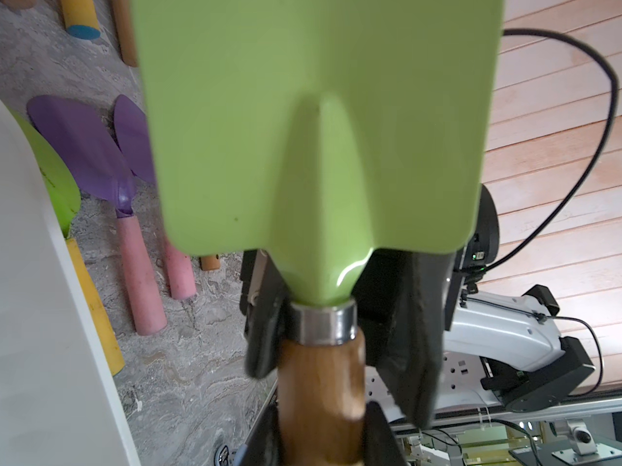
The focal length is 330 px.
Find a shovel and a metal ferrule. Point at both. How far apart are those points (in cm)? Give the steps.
Shovel: pixel (68, 122), depth ≈ 25.8 cm
Metal ferrule: pixel (326, 321), depth ≈ 7.1 cm
Difference in the image plane ≈ 22.8 cm
Depth difference = 25.8 - 7.1 = 18.7 cm
Distance = √(difference in the image plane² + depth difference²) = √(22.8² + 18.7²) = 29.5 cm
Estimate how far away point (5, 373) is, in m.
0.18
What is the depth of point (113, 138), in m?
0.31
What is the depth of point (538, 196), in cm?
70.9
